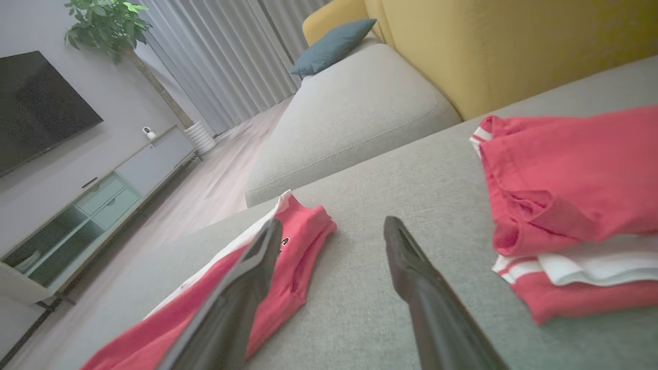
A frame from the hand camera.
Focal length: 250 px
Q1. dist the spot at column 197, row 202 to the spot at column 70, row 151, in m? Number only.
A1. 1.34

Q2. Could you estimate how far the spot at column 449, row 293 is from the camera, in m? Number only.
A2. 0.07

Q3. Depth of the spot at column 197, row 202 from the viewer, in m? Number only.
A3. 1.92

Q4. What's the distance to the spot at column 151, row 186 from the camera position, in m? Number only.
A4. 2.34

Q5. how far away is the spot at column 70, row 151 from the camera in this shot
Answer in m. Number only.
A5. 2.10

Q6. From this vantage point, how far off is the spot at column 68, row 164, in m? Number only.
A6. 2.06

Q7. checking depth order, the spot at column 165, row 149 or the spot at column 406, row 43 nearer the camera?
A7. spot at column 406, row 43

Q8. How much distance lies between the spot at column 449, row 293 and the spot at column 68, row 164, point to point, in m? Number only.
A8. 3.03

